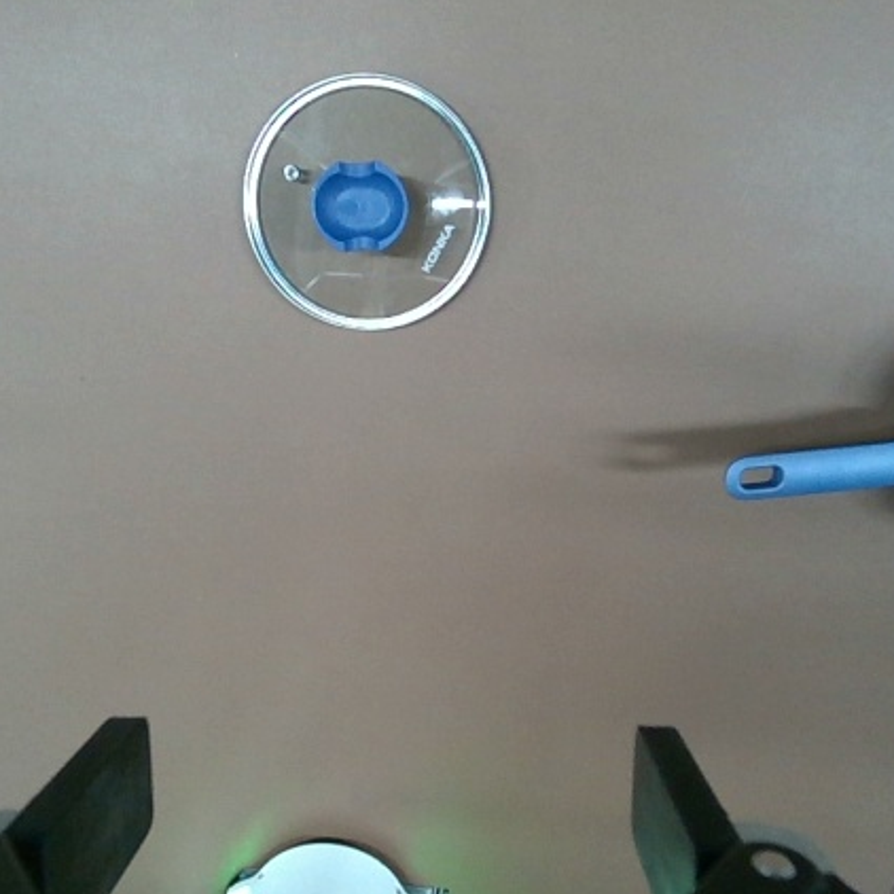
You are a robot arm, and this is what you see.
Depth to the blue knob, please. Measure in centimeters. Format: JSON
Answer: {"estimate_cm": 52.9}
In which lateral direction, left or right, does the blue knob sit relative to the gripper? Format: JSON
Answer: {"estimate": "left"}
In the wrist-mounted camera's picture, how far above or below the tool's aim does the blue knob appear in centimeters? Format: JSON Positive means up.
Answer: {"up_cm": 19.3}
